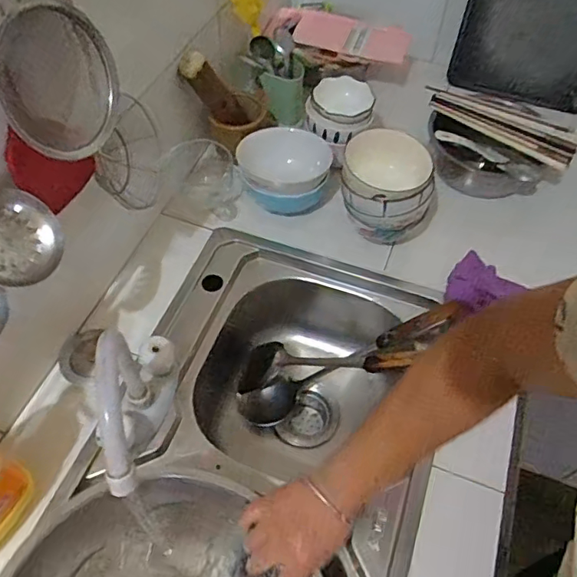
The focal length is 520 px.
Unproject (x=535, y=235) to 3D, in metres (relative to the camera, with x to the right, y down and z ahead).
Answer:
(0.475, -0.101, 1.006)

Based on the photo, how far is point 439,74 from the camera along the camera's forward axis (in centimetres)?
110.4

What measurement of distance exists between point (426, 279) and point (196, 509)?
27.39 inches

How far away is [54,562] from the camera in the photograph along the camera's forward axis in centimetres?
51.7

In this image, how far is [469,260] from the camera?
77.7 centimetres

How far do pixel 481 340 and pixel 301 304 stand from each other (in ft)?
1.356

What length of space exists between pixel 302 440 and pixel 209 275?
11.60 inches

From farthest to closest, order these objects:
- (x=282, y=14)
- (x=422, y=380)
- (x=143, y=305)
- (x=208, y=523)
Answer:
(x=282, y=14), (x=143, y=305), (x=208, y=523), (x=422, y=380)

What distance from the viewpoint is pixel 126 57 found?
37.32 inches

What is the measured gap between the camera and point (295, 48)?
0.920 metres

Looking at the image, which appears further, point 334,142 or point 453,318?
point 334,142

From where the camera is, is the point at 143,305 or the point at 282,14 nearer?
the point at 143,305

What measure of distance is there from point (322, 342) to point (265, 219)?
22.2cm

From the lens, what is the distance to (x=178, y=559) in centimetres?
56.8

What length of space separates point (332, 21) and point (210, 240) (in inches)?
19.63

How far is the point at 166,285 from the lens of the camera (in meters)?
0.773

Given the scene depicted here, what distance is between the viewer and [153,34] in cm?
92.6

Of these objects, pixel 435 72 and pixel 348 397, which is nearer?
pixel 348 397

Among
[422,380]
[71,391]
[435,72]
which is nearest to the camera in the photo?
[422,380]

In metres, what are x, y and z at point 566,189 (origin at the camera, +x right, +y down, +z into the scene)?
(0.512, -0.183, 0.964)

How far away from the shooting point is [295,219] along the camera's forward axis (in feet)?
2.803

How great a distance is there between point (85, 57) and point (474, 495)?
24.89 inches

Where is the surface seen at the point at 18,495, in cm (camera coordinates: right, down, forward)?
(-29.0, 22.2, 56.3)
